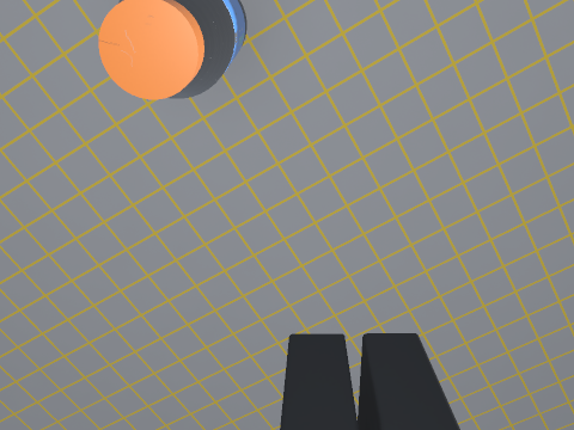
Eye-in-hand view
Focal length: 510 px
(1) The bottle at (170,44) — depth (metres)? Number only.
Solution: 0.155
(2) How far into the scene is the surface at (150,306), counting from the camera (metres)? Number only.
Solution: 0.333
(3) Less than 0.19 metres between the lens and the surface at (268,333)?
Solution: no
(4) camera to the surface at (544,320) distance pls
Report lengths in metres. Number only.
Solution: 0.340
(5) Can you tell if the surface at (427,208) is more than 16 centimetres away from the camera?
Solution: yes
